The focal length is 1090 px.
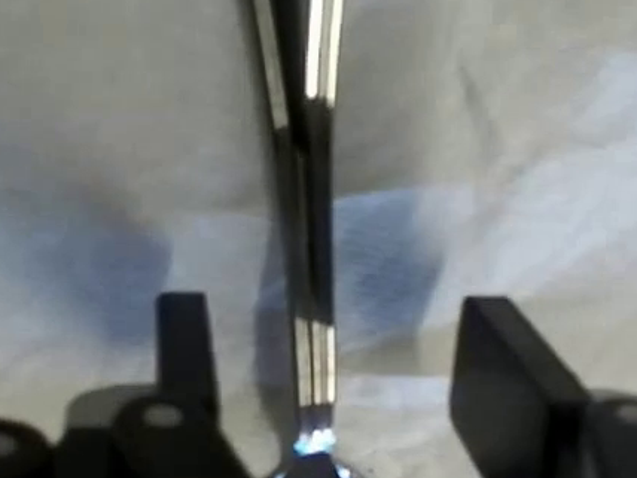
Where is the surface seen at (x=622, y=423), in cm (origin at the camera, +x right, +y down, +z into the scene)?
(3.4, 2.1, 13.2)

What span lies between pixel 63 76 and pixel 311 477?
0.08 meters

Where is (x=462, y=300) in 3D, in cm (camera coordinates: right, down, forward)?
(2.2, 1.0, 18.3)

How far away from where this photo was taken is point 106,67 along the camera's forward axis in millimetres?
151

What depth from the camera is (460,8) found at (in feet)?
0.52

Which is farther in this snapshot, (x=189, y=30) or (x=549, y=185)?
(x=549, y=185)

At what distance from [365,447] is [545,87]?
0.224ft

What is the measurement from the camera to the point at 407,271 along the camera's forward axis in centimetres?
17.8

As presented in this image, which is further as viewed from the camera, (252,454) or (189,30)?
(252,454)

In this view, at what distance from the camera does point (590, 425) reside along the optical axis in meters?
0.13

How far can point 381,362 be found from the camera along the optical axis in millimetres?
185

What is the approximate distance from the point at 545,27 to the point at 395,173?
29mm

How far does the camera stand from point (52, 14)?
0.479ft

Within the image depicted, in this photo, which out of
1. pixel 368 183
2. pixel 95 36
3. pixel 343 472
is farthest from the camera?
pixel 343 472

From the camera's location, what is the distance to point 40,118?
152mm

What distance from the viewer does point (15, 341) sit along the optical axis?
0.17 metres

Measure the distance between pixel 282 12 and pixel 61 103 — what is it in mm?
33

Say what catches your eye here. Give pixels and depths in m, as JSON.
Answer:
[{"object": "spoon", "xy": [305, 146], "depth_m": 0.161}]
